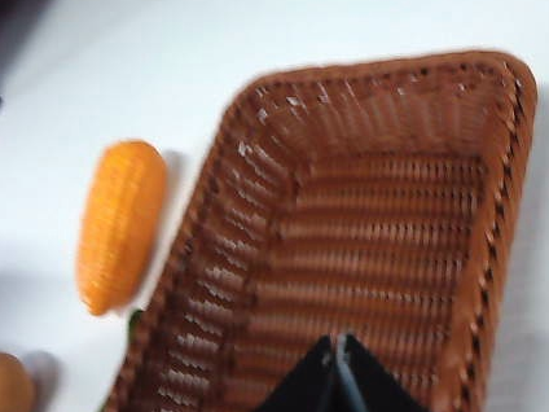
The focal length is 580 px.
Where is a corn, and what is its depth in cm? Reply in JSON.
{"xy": [122, 214], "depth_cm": 40.4}
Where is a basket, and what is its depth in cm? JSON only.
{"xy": [355, 200], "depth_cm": 37.6}
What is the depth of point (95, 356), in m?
0.406
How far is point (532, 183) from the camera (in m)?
0.342
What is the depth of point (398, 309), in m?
0.330
